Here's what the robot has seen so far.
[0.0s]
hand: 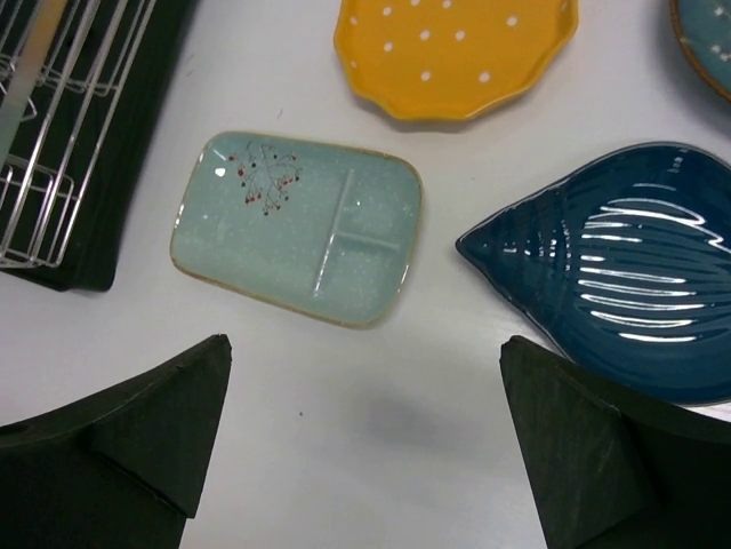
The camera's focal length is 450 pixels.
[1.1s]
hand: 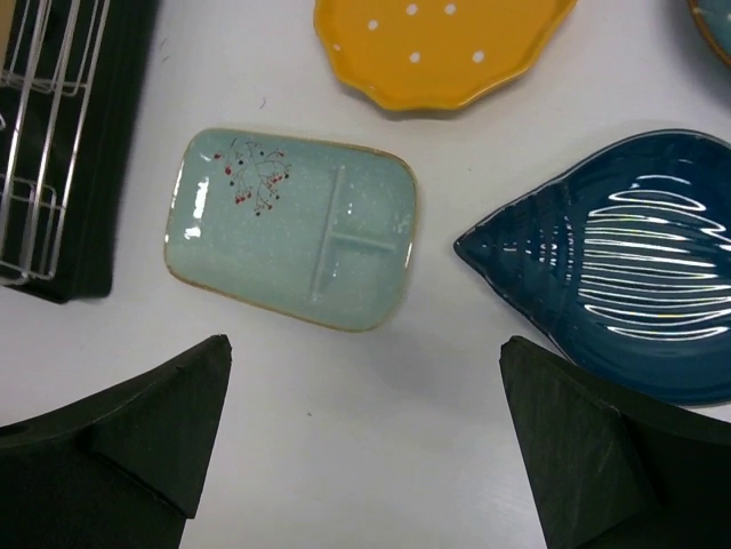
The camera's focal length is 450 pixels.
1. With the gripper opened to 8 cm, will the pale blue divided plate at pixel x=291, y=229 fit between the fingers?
no
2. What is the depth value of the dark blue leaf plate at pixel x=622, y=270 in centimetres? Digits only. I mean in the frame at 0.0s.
28.7
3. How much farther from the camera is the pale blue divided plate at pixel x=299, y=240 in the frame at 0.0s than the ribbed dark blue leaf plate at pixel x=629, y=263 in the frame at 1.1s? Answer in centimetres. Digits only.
9.5
